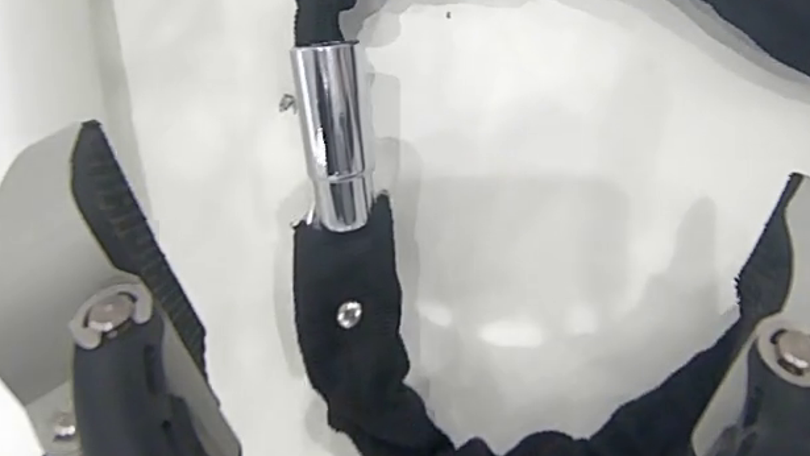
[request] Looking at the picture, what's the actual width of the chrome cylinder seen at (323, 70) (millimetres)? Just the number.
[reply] 17
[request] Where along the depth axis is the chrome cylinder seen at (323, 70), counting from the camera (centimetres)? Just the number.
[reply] 16.1
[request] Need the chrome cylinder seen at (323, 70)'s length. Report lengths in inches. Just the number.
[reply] 1.9
